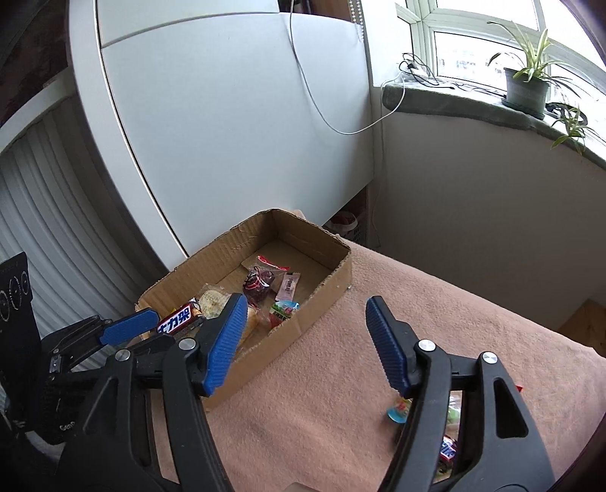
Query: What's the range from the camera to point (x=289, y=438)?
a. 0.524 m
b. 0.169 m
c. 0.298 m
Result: b.
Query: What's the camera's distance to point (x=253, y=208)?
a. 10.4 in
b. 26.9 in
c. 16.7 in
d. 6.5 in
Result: c.
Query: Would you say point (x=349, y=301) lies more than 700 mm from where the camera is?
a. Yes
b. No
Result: b.
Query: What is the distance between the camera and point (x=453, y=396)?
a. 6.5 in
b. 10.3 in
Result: a.
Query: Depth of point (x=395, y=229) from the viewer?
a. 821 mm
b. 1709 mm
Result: a.
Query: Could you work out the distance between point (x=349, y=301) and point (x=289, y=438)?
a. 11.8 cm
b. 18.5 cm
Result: b.
